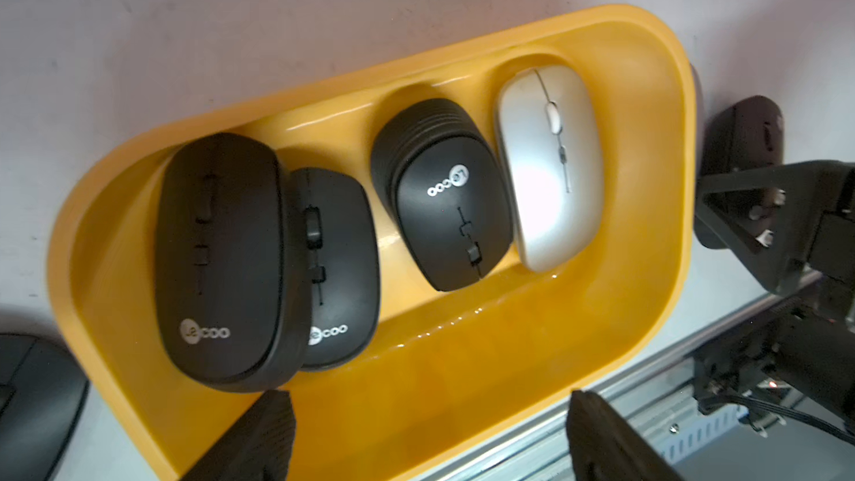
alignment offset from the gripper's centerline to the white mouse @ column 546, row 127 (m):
right by 0.061 / up by 0.029
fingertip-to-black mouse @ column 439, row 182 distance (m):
0.097
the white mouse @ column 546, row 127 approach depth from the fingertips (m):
0.126
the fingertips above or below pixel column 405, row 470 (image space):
above
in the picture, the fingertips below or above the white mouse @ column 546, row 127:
below
